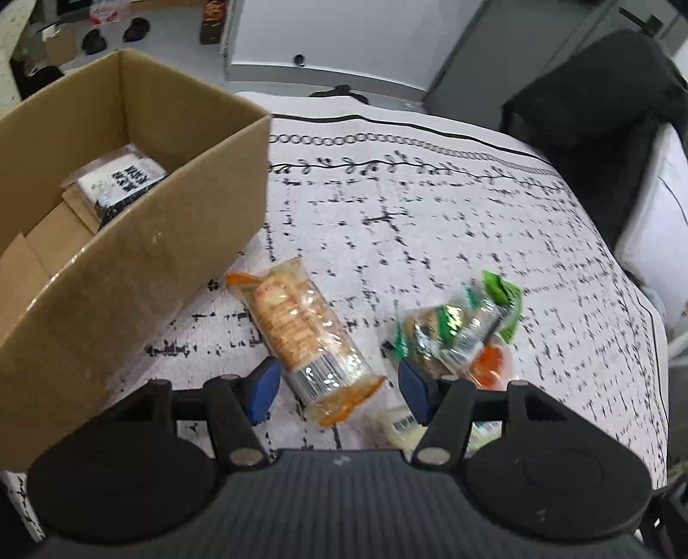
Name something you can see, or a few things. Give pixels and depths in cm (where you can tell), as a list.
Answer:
- black-and-white packet (120, 184): 16.0 cm
- black draped chair (602, 128)
- patterned tablecloth (430, 224): 26.6 cm
- open cardboard box (142, 267): 10.6 cm

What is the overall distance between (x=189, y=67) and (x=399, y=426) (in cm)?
144.3

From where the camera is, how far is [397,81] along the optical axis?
1231 mm

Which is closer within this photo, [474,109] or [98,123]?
[98,123]

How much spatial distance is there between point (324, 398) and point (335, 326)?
0.04 m

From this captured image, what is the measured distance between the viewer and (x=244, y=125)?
0.451ft

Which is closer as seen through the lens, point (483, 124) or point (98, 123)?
point (98, 123)

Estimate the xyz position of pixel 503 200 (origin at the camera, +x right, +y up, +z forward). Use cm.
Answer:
(18.6, 9.8, 32.3)

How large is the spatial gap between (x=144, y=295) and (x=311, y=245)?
0.13 metres

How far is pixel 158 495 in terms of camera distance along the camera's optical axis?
4.2 cm

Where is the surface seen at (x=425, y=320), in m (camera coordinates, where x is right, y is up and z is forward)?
(0.055, -0.022, 0.200)

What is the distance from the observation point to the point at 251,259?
209mm

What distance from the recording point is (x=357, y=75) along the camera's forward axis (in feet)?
3.76

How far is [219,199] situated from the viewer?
0.13m

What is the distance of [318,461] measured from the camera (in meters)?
0.06

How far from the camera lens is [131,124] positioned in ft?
0.61

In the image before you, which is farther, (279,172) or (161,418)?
(279,172)

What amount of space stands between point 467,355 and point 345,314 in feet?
0.27
